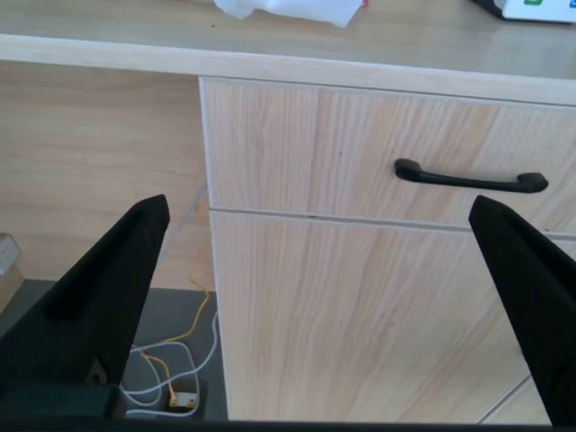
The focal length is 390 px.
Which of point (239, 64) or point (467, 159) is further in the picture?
point (467, 159)

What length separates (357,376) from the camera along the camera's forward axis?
1.877 feet

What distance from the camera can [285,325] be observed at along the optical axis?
1.603 feet

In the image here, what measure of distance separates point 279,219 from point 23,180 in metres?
0.904

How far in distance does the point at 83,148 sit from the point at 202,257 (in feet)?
1.368

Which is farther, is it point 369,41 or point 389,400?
point 389,400

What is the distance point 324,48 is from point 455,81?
9.1cm

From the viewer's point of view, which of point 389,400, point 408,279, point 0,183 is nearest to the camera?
point 408,279

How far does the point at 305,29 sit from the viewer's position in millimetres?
308

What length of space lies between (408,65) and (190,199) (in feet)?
2.656

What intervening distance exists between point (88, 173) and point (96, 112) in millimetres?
177

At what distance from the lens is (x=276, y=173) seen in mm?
331

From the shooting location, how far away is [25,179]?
996 millimetres

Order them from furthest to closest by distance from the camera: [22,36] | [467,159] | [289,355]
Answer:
[289,355]
[467,159]
[22,36]

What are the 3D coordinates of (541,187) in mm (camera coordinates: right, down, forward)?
(199, -22, 315)

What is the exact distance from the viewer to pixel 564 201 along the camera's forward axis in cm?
33.9

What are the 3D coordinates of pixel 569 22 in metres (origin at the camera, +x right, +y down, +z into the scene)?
(0.261, -0.180, 0.375)

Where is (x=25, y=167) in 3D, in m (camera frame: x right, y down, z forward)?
(-0.623, -0.115, 0.972)

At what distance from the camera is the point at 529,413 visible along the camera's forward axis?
63.8 centimetres

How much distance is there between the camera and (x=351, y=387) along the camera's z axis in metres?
0.599

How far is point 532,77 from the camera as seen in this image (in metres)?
0.270

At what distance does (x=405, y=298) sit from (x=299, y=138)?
0.764 ft

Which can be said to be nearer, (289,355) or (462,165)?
(462,165)
